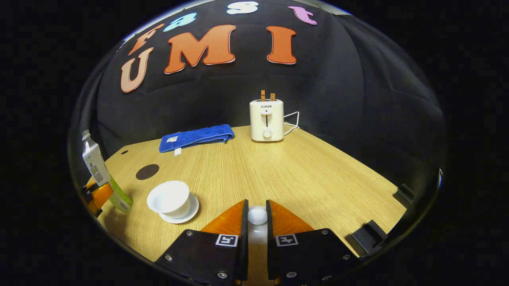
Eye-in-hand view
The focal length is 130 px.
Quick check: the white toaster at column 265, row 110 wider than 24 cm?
No
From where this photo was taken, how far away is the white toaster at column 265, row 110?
42.2 cm
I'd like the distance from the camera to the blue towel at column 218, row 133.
51.8 cm
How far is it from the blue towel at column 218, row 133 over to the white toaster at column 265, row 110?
22.9 cm
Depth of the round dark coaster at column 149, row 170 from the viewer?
29.7 cm
